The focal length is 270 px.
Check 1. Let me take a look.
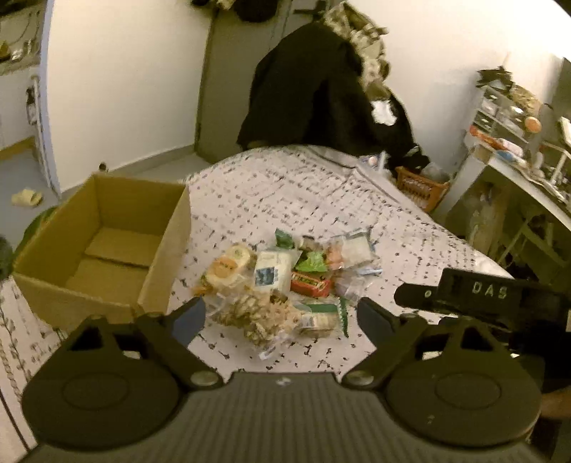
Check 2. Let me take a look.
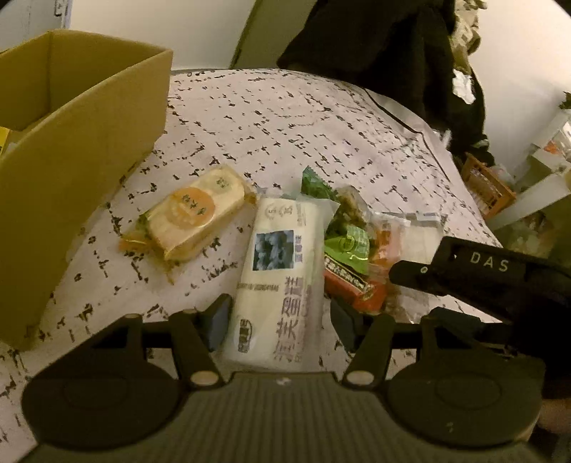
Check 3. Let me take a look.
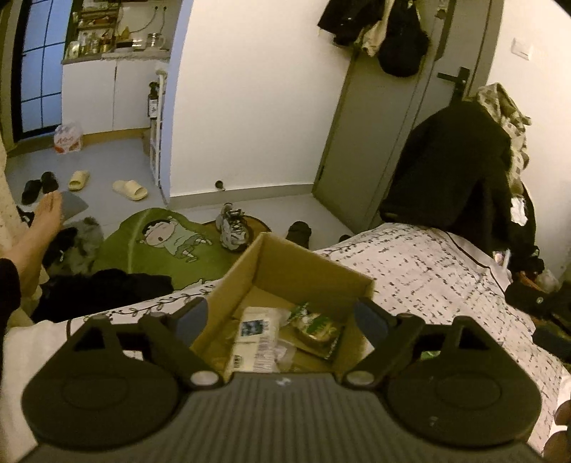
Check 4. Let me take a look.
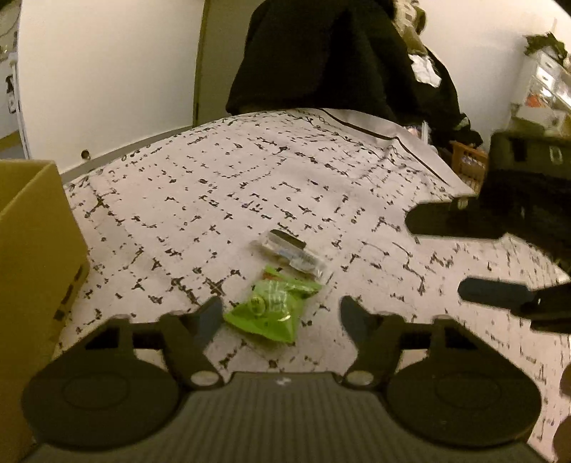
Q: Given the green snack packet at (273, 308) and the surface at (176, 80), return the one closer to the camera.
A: The green snack packet at (273, 308).
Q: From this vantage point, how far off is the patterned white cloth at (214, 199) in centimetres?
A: Roughly 24.0 cm from the viewpoint.
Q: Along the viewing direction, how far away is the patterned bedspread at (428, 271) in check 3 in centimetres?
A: It's roughly 47.7 cm from the lens.
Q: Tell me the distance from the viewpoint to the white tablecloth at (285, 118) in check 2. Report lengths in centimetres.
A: Around 29.7 cm.
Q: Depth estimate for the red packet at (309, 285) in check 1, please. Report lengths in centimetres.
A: Looks like 33.4 cm.
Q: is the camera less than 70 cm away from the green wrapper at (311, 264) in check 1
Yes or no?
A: yes
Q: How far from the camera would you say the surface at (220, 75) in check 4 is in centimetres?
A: Roughly 108.4 cm from the viewpoint.
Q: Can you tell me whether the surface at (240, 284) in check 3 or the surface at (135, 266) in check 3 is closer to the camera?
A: The surface at (240, 284) in check 3, it seems.
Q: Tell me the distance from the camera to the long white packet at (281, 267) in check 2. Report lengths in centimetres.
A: It's about 14.7 cm away.
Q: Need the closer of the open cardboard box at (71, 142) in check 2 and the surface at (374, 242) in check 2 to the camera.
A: The open cardboard box at (71, 142) in check 2.
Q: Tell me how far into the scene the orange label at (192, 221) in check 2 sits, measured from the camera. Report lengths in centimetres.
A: 15.2 cm.
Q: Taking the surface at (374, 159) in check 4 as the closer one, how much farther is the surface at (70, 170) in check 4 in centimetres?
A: Close to 51.1 cm.
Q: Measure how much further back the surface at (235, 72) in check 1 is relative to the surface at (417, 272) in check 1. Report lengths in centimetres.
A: The surface at (235, 72) in check 1 sits 78.2 cm further back.
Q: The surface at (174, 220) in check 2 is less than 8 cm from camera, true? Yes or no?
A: no
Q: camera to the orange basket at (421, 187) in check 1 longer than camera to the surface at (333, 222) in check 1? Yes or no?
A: yes
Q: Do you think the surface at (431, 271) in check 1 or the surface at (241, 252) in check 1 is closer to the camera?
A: The surface at (241, 252) in check 1 is nearer.
